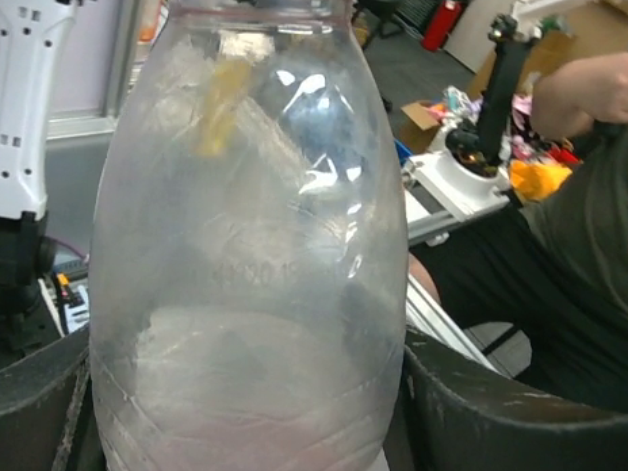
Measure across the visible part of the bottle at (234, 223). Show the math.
Actual size ≈ 5.1 cm
Edges: (95, 223), (405, 223)
Apparent size = 405 − 95 = 310 px
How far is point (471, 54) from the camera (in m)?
3.78
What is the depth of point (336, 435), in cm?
8.1
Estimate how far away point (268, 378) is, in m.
0.08
